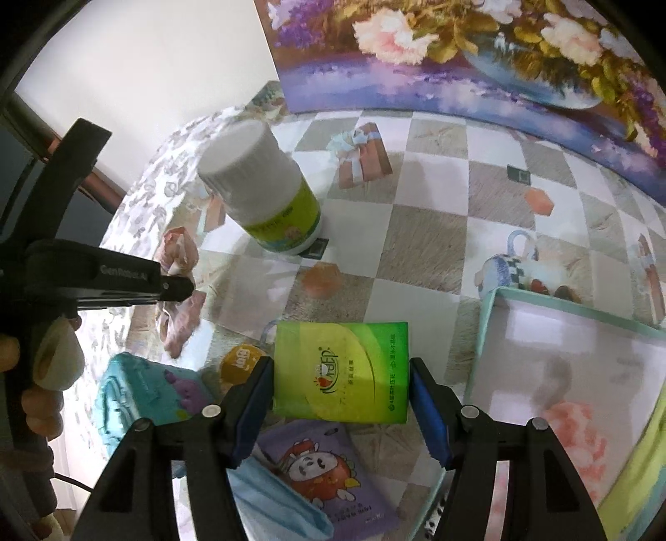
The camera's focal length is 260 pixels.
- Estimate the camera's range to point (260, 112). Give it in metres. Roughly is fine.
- 0.29 metres
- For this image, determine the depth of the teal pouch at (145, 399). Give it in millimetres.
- 104 millimetres
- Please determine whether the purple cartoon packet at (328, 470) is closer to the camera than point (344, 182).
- Yes
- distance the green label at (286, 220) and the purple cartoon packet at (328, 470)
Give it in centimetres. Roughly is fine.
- 16 centimetres
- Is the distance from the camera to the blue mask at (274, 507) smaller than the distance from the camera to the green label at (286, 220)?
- Yes
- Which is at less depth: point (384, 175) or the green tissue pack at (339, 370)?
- The green tissue pack at (339, 370)
